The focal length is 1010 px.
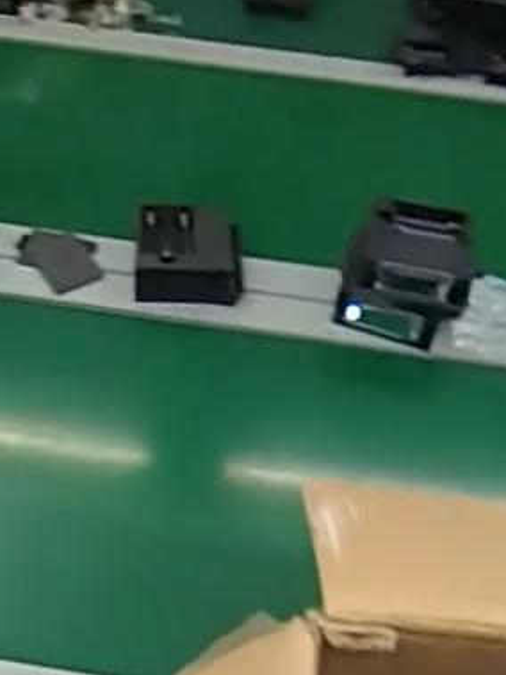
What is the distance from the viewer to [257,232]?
1324 mm

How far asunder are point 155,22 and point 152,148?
166 mm

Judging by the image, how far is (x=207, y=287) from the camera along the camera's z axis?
84.2cm

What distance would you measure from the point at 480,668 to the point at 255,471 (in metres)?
1.360

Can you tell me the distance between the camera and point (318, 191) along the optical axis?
4.140 ft

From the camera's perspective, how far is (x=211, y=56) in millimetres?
1109

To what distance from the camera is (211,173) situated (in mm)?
1254

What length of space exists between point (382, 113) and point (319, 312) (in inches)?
15.07

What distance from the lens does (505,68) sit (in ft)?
3.629

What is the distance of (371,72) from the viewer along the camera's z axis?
3.612 ft

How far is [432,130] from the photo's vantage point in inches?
45.82

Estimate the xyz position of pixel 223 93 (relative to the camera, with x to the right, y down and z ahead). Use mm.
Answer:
(-33, -278, 1132)

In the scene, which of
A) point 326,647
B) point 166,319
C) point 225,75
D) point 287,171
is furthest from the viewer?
point 287,171

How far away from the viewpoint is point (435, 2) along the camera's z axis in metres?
1.154

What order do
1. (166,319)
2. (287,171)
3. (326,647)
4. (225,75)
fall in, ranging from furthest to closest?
(287,171)
(225,75)
(166,319)
(326,647)

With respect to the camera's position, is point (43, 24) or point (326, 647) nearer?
point (326, 647)

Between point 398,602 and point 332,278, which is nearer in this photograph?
point 398,602

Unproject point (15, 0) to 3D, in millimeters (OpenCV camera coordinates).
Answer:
(-274, -388, 1124)

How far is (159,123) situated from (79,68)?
118 millimetres

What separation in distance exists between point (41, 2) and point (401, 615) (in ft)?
3.034

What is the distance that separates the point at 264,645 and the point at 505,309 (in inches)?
19.64

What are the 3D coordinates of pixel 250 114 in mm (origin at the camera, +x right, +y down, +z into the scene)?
(-3, -259, 1158)

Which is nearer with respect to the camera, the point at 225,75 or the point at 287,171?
the point at 225,75
